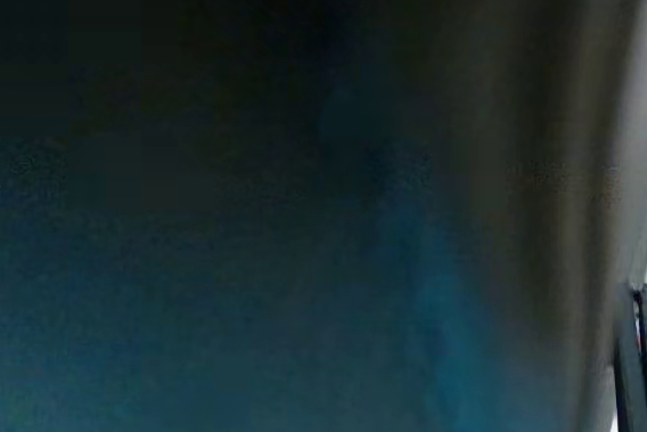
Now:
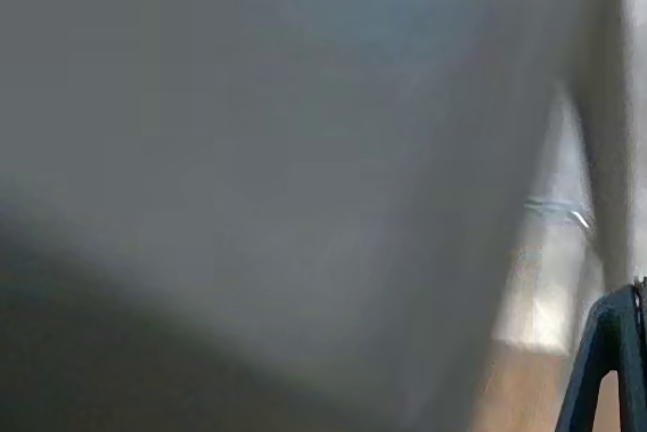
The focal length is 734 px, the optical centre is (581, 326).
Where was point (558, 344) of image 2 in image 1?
out of view
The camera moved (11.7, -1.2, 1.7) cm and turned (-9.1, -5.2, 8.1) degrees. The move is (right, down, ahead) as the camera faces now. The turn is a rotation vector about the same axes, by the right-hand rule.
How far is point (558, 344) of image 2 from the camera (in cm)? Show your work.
Same point in image 1: out of view, so can't triangulate
Depth ≈ 86.0 cm
